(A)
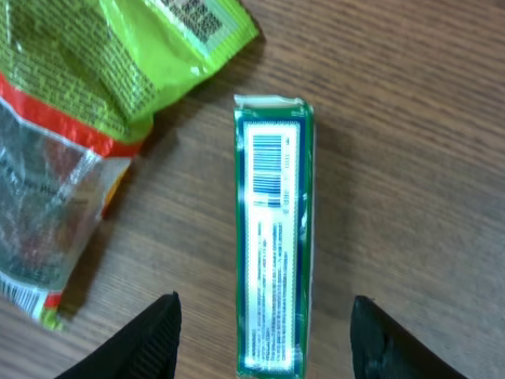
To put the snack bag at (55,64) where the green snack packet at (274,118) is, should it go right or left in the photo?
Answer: Right.
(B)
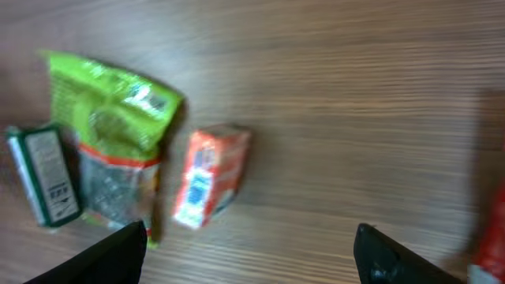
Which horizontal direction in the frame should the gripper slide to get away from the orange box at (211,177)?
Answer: Right.
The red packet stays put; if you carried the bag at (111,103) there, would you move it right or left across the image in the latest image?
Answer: Right.
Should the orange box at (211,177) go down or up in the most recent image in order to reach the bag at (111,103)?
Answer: Up.
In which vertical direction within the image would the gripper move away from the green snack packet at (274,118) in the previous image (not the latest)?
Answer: Down.
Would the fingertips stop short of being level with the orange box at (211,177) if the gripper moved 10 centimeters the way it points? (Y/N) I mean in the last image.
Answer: N.
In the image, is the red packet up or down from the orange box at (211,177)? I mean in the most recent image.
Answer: Down.
